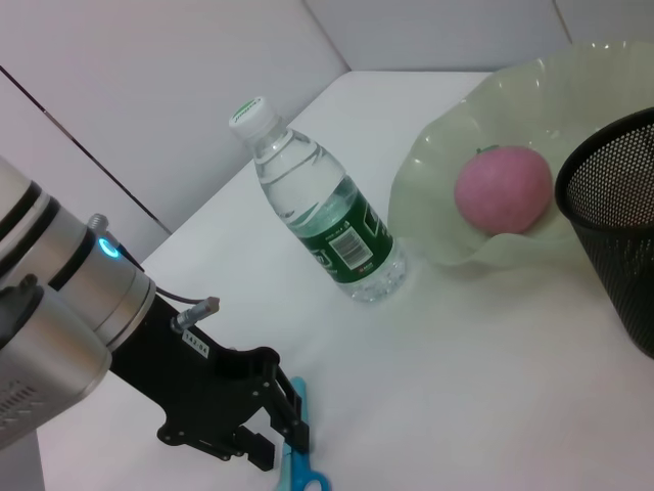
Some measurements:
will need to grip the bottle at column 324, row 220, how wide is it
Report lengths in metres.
0.058

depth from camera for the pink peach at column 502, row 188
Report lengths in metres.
0.418

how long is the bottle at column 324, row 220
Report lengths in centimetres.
17.9

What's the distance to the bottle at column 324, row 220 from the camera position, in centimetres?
44.2

